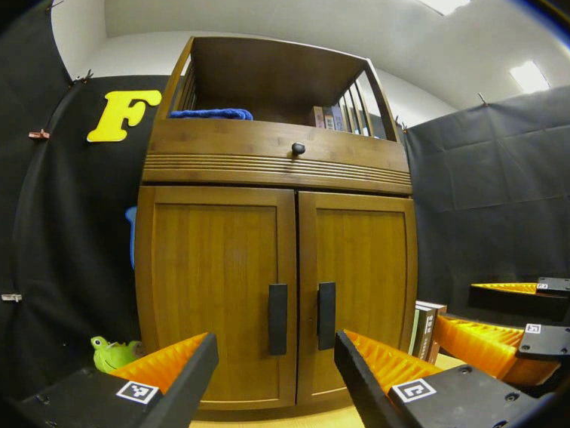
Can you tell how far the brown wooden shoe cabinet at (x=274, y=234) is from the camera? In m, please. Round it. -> 0.41 m.
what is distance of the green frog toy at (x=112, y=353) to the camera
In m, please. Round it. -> 0.35 m.
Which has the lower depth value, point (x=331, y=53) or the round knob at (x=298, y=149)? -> The round knob at (x=298, y=149).
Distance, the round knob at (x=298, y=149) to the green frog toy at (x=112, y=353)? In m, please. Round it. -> 0.64 m.
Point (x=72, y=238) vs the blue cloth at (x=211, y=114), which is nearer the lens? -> The blue cloth at (x=211, y=114).
